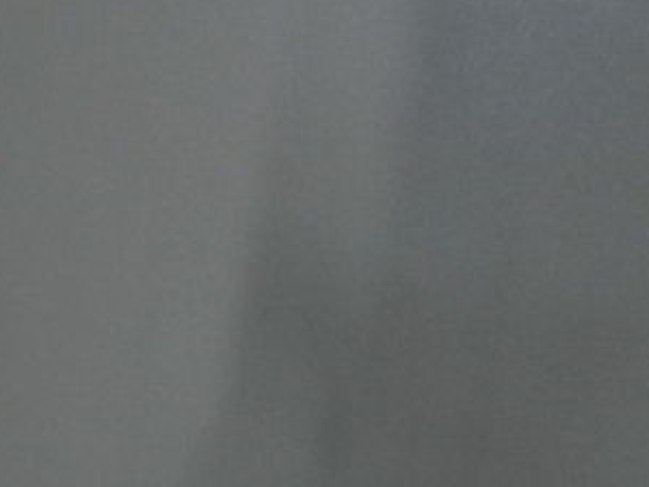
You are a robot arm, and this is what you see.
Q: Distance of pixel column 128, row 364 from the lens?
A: about 312 millimetres
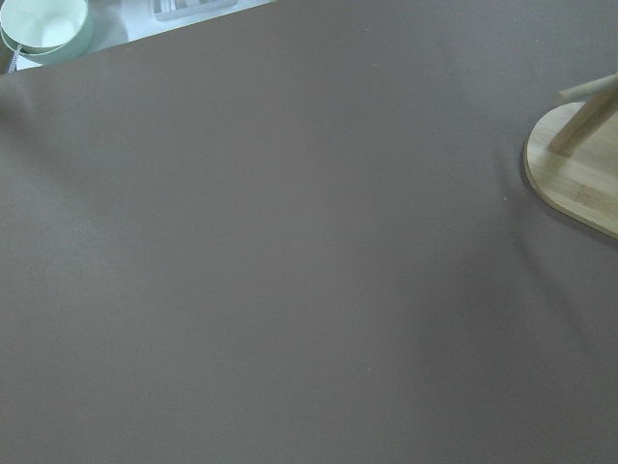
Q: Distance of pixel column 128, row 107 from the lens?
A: about 534 millimetres
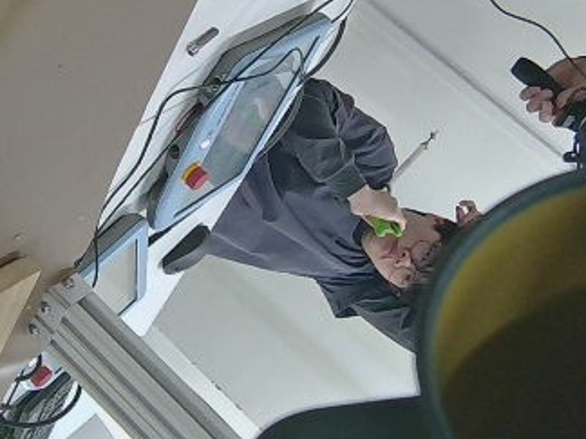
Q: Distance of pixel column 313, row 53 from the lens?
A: about 1095 millimetres
